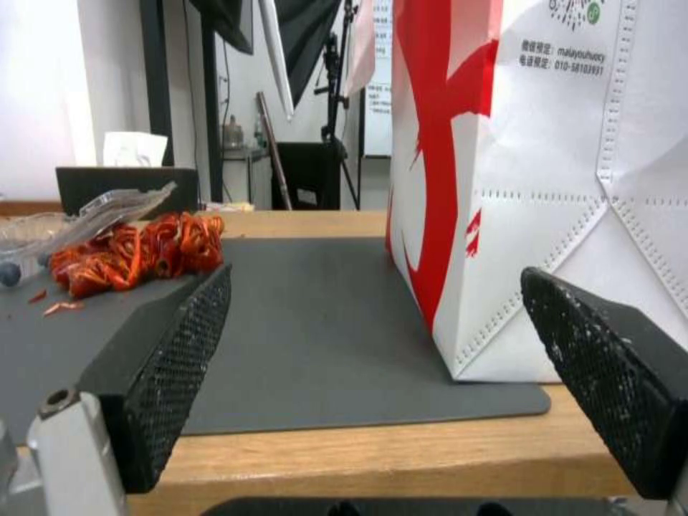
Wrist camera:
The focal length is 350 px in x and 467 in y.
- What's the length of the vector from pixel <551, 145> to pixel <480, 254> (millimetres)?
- 62 mm
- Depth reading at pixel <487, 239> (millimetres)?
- 211 mm
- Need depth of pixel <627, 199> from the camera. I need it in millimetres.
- 209 mm
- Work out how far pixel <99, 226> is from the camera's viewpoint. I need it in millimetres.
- 390 mm
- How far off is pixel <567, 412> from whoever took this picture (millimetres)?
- 207 mm
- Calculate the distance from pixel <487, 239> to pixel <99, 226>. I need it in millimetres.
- 406 mm
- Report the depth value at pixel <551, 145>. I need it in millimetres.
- 202 mm
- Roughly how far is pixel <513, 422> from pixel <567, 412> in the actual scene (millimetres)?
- 37 mm
